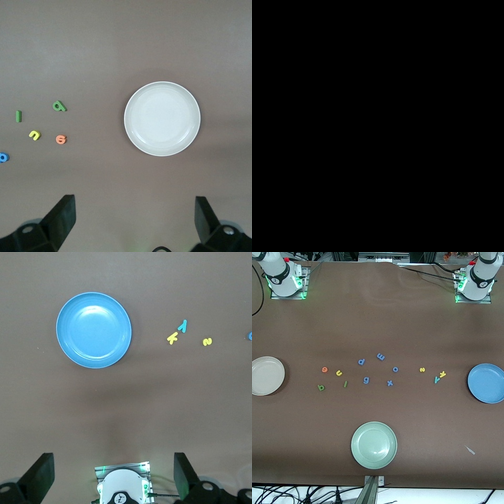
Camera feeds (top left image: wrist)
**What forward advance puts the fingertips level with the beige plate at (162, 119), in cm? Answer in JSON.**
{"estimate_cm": 39.1}

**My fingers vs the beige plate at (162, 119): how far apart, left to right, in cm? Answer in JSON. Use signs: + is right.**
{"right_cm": 4.7}

